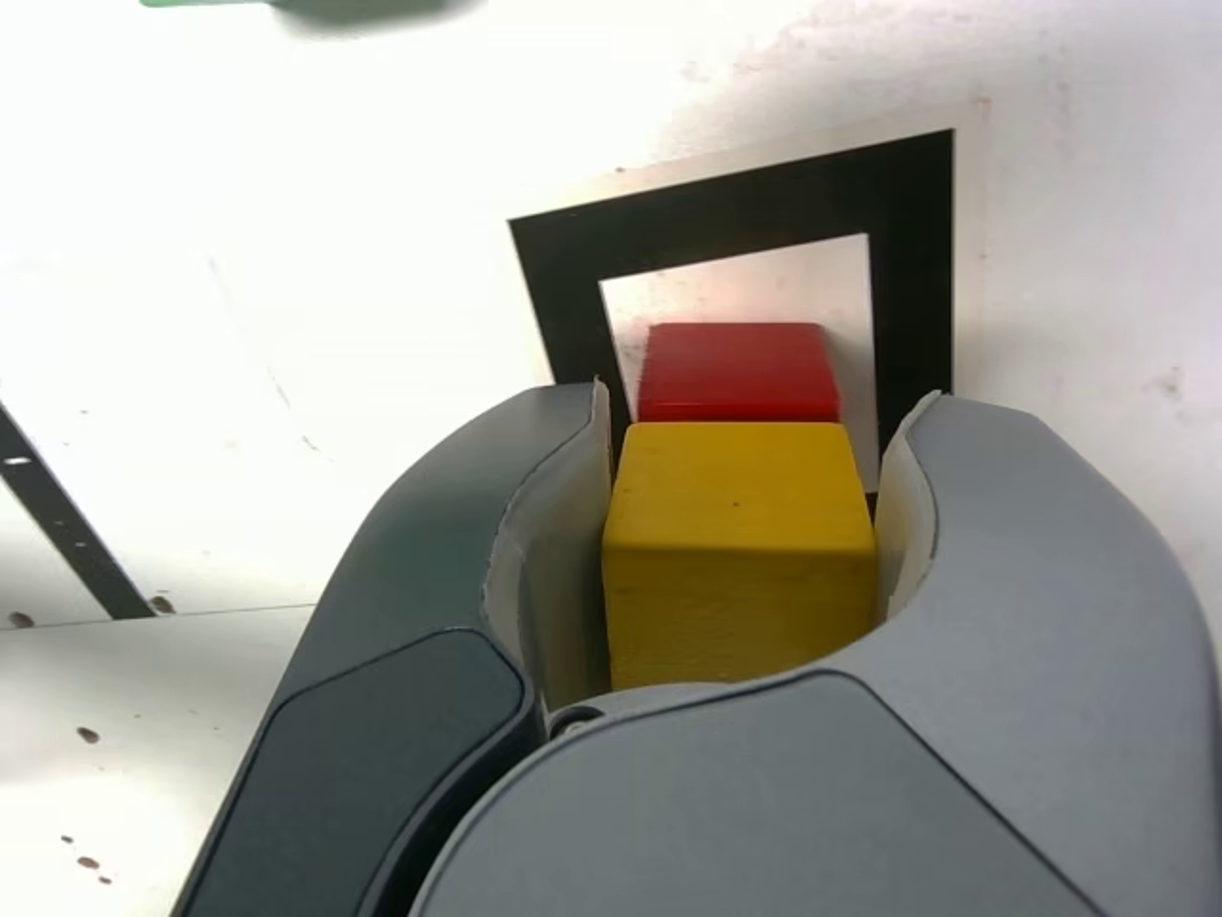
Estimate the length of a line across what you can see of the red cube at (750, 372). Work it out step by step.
Real size ≈ 3.9 cm
Opposite edges: (642, 372), (833, 372)
Apparent size = 833 − 642 = 191 px
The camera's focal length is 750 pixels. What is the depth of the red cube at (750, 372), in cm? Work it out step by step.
Distance = focal length × real size / apparent size = 750 × 3.9 / 191 = 15.3 cm
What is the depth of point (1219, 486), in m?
0.186
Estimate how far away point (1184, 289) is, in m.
0.162
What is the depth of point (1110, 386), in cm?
17.6
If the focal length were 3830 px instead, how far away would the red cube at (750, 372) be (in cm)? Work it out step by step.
Distance = focal length × real size / apparent size = 3830 × 3.9 / 191 = 78.2 cm
